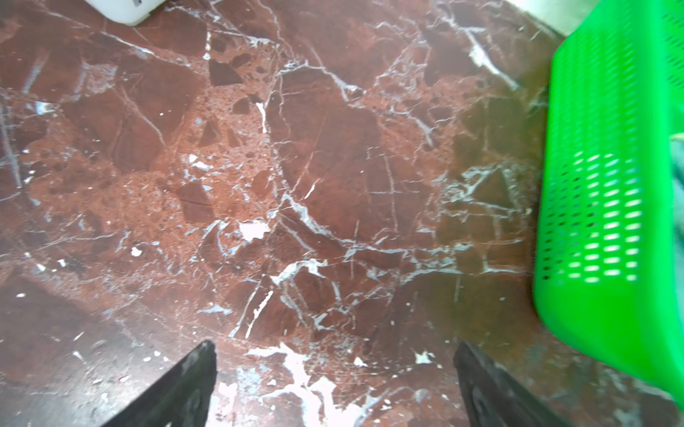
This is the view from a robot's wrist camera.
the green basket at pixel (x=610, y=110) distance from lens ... 0.184 metres
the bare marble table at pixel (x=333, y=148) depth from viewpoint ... 0.210 metres
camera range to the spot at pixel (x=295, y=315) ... 0.175 metres
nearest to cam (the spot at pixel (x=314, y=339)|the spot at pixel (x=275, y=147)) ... The spot at pixel (x=314, y=339)
